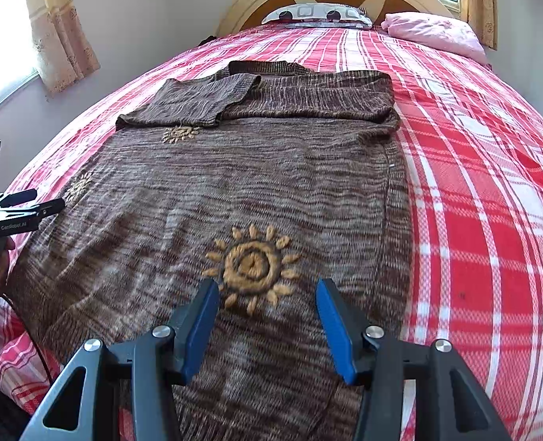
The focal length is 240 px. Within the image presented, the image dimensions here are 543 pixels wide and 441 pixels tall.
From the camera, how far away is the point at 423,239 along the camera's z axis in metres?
0.130

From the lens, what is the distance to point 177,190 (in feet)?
0.659

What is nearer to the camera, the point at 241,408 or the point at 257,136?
the point at 241,408

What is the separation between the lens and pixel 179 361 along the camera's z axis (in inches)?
2.49

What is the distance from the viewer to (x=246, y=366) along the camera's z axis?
10.3cm

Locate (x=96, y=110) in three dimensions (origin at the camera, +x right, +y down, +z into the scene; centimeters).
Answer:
(-51.9, -33.0, 52.9)

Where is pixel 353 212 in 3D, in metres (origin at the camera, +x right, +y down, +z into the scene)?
(0.052, -0.005, 0.148)

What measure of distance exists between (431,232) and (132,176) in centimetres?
27.6

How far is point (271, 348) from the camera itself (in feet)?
0.353

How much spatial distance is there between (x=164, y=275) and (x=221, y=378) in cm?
7.5

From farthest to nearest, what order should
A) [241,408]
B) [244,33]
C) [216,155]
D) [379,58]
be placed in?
[244,33] > [379,58] > [216,155] > [241,408]

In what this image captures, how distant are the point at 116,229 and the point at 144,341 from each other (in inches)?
5.69

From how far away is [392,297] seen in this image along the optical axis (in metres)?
0.111

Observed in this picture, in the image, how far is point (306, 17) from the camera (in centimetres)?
102.2

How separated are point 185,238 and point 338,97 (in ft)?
0.778

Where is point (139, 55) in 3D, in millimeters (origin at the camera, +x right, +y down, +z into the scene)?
(-1032, -1308, 1378)

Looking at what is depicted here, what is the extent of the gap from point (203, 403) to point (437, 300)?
5.25 inches

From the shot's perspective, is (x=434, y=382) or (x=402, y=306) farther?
(x=402, y=306)

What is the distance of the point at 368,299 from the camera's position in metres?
0.114

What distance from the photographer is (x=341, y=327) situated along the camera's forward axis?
78 mm

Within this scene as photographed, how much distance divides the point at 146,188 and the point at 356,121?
0.219 metres

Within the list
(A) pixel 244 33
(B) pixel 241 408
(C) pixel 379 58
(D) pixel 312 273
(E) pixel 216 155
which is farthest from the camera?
(A) pixel 244 33

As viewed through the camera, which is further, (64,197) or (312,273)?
(64,197)
